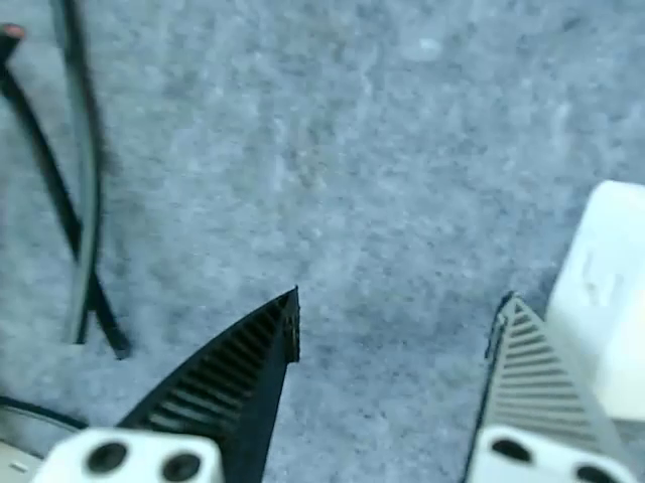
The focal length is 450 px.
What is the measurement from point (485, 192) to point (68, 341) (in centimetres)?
14.2

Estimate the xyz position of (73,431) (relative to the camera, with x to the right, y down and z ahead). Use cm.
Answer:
(-9.1, 6.9, 16.7)

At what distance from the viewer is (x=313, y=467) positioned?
0.517 ft

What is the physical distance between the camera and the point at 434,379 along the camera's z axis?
0.138 meters

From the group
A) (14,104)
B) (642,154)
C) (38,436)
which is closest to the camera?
(642,154)

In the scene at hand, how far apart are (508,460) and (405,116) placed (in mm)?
78

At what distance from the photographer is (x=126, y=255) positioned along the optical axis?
141mm

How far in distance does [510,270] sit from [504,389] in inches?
1.63

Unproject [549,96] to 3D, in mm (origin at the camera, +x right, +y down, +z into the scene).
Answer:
(53, -34, 107)

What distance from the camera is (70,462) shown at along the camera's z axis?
0.071 meters

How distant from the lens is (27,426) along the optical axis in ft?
0.573

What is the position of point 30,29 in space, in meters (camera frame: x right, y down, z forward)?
(-0.078, -0.057, 0.122)

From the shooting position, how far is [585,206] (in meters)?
0.114

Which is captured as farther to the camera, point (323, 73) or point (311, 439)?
point (311, 439)

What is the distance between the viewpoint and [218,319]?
0.143m

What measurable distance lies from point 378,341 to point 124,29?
0.110 m

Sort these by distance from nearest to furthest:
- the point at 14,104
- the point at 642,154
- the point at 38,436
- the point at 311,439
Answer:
the point at 642,154 → the point at 14,104 → the point at 311,439 → the point at 38,436

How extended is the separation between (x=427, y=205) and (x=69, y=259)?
0.112 metres

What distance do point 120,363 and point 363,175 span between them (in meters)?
0.105

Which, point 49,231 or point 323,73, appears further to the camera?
point 49,231

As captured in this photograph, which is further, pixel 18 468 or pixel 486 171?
pixel 18 468

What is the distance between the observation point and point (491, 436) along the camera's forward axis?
0.076 m

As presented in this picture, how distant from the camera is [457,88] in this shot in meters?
0.109
